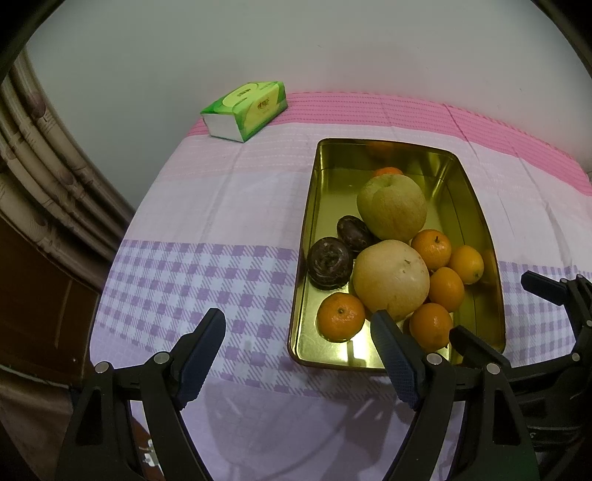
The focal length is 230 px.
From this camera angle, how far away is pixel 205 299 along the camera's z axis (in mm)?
218

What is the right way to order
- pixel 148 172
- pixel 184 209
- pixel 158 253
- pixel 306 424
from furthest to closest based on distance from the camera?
pixel 148 172 → pixel 184 209 → pixel 158 253 → pixel 306 424

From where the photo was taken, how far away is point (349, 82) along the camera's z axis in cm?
37.9

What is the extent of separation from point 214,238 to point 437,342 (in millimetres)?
248

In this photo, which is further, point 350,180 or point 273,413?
point 350,180

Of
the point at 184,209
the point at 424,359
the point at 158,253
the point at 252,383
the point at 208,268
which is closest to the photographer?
the point at 424,359

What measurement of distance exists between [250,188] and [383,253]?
19.1cm

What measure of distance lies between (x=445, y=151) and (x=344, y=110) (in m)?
0.226

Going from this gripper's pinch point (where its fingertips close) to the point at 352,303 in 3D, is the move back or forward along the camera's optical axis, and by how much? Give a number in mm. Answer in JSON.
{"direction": "forward", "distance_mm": 39}

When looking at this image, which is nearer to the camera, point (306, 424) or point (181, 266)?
point (306, 424)

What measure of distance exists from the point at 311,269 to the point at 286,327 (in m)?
0.057

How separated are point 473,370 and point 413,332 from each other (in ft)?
0.339

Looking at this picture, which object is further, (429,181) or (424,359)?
(429,181)

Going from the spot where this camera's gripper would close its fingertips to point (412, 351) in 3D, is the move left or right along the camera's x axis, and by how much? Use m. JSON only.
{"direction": "right", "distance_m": 0.045}

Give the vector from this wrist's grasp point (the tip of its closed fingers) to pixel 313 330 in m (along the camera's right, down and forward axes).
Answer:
(0.014, 0.034, 0.059)

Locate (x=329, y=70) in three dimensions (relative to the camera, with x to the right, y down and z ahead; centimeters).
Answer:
(6.6, -37.5, 36.2)

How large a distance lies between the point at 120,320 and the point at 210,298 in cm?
14.5

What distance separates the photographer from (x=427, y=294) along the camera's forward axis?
6.32 inches

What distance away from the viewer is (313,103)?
38.5cm

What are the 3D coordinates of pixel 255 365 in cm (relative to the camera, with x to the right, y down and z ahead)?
(-3.7, 10.1, 18.2)

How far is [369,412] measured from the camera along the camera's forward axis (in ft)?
0.491

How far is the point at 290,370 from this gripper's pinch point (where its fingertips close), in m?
0.082

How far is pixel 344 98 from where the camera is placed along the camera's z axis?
38.4cm

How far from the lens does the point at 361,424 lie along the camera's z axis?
145mm

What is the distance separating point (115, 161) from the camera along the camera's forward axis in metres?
0.623

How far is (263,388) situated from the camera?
0.562 feet

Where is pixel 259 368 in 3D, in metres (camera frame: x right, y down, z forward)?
(-0.033, 0.103, 0.180)
